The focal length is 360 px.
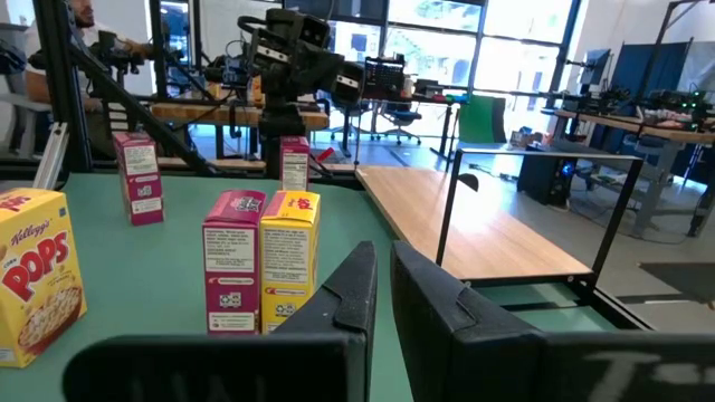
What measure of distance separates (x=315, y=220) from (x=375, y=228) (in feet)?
0.895

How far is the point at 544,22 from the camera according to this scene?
3.698 metres

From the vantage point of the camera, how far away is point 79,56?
613 millimetres

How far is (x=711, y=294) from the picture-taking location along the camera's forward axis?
7.056 feet

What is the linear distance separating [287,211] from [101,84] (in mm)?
579

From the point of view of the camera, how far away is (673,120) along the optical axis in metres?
2.258

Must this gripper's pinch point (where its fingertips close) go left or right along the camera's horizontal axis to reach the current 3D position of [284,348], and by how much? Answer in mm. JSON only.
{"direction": "left", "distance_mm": 17}

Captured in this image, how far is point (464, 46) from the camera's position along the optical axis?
145.30 inches

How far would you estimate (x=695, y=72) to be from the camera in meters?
2.826

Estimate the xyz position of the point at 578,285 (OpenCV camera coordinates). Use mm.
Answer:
(274, 101, 442)

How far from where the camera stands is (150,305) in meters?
0.345

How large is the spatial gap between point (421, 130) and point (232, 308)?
131.34 inches

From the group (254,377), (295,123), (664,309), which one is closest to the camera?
(254,377)

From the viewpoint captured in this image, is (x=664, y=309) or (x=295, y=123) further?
(x=664, y=309)

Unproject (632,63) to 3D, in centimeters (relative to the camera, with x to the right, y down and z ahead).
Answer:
(238.2, -119.7, 308.1)

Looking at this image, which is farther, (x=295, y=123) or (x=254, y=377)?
(x=295, y=123)

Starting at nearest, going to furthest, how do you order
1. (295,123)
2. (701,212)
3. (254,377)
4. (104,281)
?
(254,377), (104,281), (295,123), (701,212)

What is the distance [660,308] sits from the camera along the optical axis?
1900 mm

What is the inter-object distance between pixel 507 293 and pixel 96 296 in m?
0.435

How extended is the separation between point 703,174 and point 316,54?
4.353 metres

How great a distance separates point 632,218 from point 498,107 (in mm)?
1446

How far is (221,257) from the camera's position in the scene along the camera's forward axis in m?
0.263

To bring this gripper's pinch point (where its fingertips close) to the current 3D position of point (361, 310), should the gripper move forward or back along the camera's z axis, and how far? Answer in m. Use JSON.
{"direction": "back", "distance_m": 0.043}

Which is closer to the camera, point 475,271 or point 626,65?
point 475,271

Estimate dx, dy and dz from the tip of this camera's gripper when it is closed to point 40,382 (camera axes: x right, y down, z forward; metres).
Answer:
(-0.235, 0.110, 0.148)

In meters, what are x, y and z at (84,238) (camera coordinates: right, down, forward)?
(-0.335, 0.044, 0.445)

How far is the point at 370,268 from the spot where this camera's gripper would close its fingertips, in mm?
24
